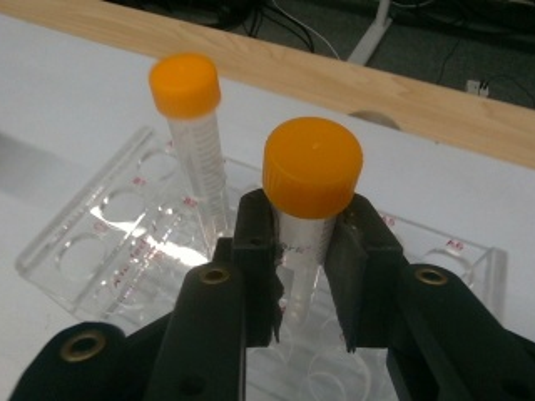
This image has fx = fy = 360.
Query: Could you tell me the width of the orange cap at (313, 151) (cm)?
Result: about 2.0 centimeters
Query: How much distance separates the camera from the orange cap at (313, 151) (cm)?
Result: about 7.5 centimeters
